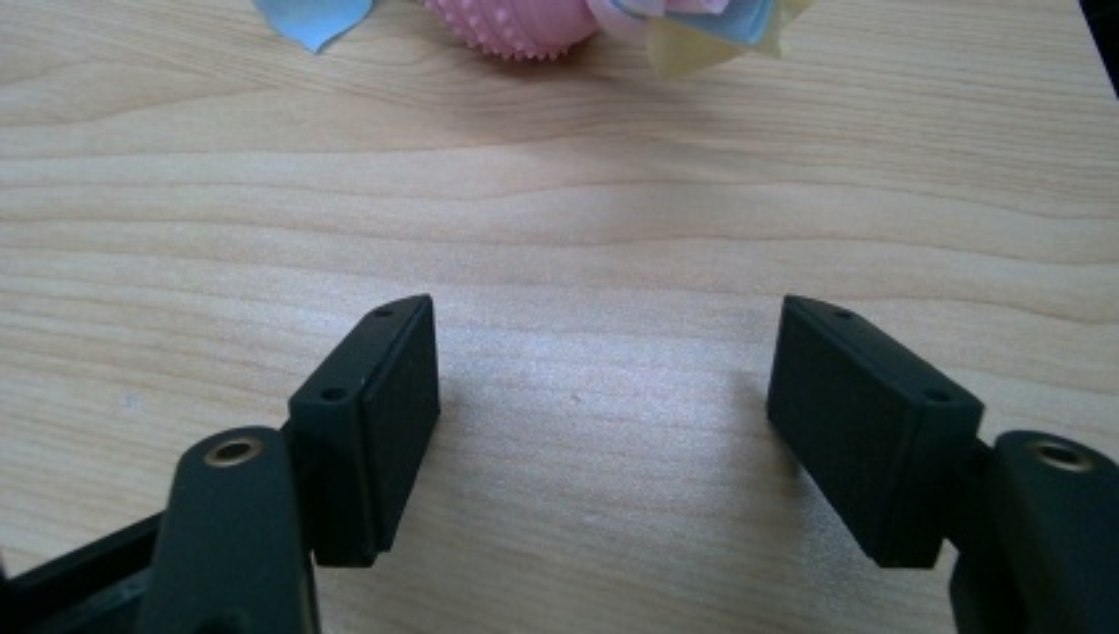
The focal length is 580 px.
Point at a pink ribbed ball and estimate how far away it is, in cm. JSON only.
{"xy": [523, 30], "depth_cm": 13.1}
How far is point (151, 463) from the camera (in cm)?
10.1
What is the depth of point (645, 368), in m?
0.110
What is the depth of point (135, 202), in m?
0.130
